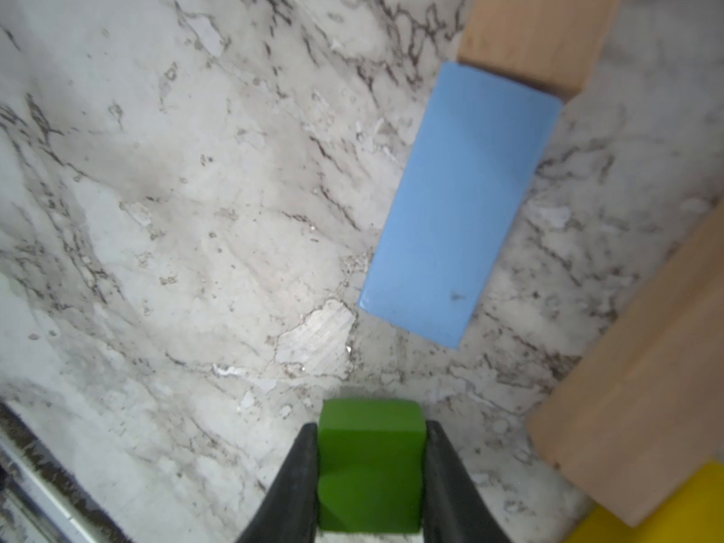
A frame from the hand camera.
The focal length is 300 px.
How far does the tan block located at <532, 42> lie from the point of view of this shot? 67 mm.
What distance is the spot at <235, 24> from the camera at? 91 mm.
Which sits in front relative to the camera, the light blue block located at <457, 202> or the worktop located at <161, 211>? The light blue block.
